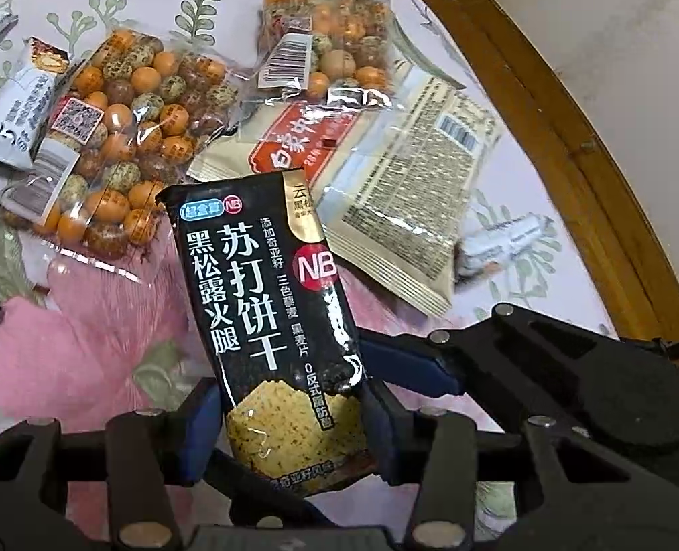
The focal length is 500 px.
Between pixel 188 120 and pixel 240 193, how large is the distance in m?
0.110

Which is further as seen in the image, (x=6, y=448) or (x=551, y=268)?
(x=551, y=268)

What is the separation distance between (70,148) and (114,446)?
18.3 centimetres

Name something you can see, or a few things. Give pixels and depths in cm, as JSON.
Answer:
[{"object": "flowered bedcover", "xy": [95, 342], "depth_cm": 20.3}, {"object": "black soda-cracker packet", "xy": [269, 322], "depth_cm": 16.3}]

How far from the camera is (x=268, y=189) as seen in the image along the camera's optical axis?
17.4 centimetres

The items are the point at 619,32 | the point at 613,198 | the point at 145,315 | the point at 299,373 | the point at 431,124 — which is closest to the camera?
the point at 299,373

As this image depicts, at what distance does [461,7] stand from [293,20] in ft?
5.229

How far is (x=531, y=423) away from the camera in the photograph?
9.7 centimetres

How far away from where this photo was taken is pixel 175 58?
0.256 m

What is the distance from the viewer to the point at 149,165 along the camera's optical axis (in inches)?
9.41

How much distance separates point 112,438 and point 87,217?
159 mm

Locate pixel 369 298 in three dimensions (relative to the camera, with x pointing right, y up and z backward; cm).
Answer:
(1.7, -1.3, -28.1)

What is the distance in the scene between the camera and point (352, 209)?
260 mm

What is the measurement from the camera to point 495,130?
33.3 centimetres

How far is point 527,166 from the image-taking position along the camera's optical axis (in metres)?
0.410

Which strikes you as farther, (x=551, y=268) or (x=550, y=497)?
(x=551, y=268)

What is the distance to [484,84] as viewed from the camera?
1.386 m

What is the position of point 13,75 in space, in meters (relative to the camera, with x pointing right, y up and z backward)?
(-0.175, 0.110, -0.215)
